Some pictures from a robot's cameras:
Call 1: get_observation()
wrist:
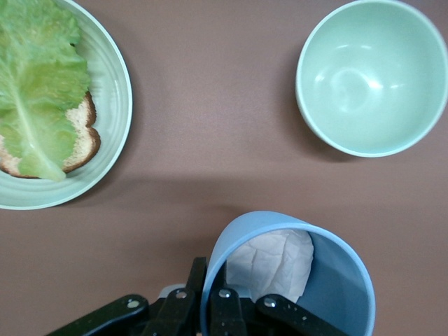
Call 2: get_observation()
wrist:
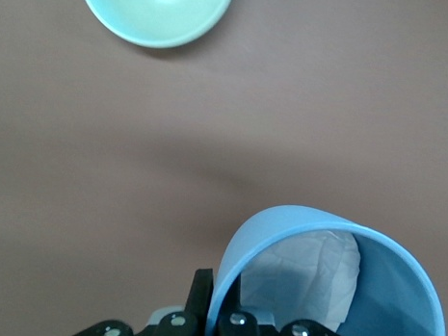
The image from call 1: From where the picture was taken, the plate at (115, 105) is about 26.2 cm away.
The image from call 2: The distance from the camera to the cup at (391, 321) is 14.7 cm.
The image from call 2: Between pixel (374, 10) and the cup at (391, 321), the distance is 31.9 cm.
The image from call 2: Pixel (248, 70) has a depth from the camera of 37.6 cm.
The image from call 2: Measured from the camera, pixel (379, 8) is 36.1 cm away.
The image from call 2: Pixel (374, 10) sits 36.1 cm from the camera.
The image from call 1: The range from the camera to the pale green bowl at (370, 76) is 27.2 cm.
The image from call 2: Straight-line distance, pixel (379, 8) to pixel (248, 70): 14.5 cm.
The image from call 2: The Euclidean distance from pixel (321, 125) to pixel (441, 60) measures 14.1 cm.
